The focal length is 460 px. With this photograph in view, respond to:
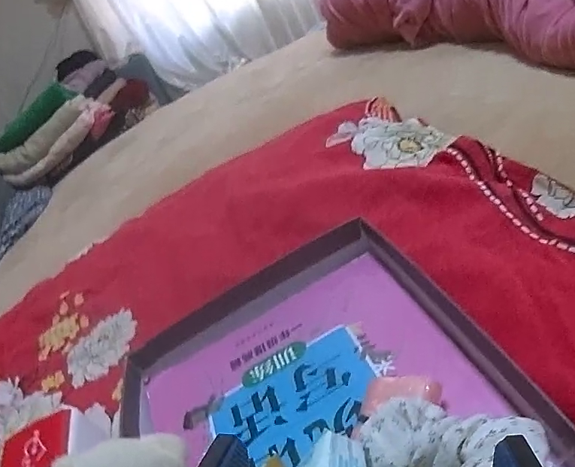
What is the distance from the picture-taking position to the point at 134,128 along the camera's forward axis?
175.4 centimetres

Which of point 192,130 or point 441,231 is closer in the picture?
point 441,231

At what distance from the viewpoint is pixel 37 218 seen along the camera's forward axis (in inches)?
55.16

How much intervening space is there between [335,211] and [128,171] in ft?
2.77

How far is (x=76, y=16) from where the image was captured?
96.24 inches

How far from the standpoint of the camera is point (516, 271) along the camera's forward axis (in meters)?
0.27

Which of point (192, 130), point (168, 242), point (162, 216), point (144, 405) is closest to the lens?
point (144, 405)

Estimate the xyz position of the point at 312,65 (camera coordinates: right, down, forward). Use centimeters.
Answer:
(5.0, -44.6, 117.3)

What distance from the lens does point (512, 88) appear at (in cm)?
55.6

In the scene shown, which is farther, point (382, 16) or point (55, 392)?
point (382, 16)

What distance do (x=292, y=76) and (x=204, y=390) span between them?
3.203ft

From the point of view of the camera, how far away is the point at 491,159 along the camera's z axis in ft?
1.24

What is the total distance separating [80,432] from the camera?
9.70 inches

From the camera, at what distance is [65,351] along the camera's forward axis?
514mm

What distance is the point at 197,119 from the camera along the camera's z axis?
1242 millimetres

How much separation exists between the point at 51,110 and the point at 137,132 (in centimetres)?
52.5

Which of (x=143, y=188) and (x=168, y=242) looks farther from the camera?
(x=143, y=188)

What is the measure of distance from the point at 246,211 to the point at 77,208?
78.5cm

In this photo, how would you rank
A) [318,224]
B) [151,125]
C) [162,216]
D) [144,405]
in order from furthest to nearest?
[151,125] → [162,216] → [318,224] → [144,405]

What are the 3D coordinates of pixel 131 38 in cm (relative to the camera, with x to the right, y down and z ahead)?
(-97.4, -120.0, 254.7)

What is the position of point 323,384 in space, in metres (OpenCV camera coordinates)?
(0.021, 0.093, 0.278)

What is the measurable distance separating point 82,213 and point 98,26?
6.615 ft

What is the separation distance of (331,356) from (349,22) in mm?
953
